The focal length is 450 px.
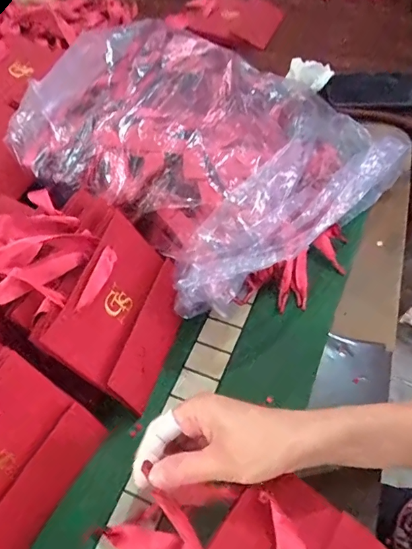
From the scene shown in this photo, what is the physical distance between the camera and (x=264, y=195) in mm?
444

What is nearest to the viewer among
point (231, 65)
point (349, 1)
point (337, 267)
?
point (337, 267)

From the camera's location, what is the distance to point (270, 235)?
16.72 inches

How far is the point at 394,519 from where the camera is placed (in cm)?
45.3

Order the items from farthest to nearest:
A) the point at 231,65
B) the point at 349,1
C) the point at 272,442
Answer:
the point at 349,1 > the point at 231,65 > the point at 272,442

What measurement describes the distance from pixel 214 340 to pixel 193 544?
20.2 centimetres

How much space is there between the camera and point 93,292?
380mm

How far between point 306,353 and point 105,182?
0.901 feet

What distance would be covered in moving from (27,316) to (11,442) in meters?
0.100

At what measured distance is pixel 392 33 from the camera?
0.807 metres

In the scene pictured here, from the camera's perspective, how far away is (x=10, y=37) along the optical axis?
2.213ft

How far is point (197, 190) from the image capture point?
1.486 feet

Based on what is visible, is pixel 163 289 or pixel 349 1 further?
pixel 349 1

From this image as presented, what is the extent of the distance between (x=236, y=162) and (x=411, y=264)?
0.727 m

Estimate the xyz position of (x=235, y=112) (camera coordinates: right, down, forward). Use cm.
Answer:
(3.3, -18.5, 51.3)

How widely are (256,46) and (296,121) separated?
0.353 meters

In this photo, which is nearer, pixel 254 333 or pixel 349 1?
pixel 254 333

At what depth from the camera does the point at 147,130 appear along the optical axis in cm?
46.2

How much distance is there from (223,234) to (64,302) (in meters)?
0.162

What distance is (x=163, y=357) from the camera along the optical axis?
0.444 metres

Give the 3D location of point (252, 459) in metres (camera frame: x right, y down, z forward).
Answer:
(0.033, 0.130, 0.313)

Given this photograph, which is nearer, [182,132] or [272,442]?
[272,442]

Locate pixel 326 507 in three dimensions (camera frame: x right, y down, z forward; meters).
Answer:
(0.095, 0.183, 0.351)
